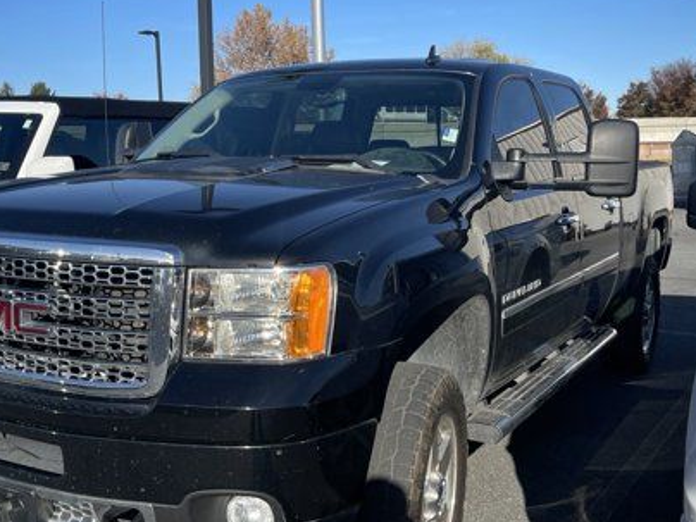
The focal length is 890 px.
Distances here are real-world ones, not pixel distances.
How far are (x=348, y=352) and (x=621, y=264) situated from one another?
352 centimetres

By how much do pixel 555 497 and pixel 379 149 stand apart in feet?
5.66

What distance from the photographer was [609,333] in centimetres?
521

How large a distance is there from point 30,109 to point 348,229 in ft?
16.4

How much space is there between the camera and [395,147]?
3842 millimetres

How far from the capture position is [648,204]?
6168 mm

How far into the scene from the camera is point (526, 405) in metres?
3.63

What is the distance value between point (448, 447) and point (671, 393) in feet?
10.5

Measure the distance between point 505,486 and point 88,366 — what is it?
7.53 ft

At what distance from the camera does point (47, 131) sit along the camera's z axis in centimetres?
668

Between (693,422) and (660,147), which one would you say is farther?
(660,147)

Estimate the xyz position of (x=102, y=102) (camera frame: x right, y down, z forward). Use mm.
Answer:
(-2038, -1316, 7320)

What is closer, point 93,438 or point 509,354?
point 93,438

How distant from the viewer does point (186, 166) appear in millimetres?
3679

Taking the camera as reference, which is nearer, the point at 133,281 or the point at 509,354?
the point at 133,281

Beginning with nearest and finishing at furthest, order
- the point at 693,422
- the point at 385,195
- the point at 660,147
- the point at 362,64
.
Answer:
the point at 693,422, the point at 385,195, the point at 362,64, the point at 660,147

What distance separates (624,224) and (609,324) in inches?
24.8

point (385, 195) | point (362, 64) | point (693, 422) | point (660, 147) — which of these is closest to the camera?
point (693, 422)

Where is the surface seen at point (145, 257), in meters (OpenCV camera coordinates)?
(-0.55, -0.01, 2.40)

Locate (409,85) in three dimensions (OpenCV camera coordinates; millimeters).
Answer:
(280, -808, 4095)

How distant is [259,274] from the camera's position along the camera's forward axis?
2.39 m

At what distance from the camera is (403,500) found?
8.39 feet

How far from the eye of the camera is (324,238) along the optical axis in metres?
2.54
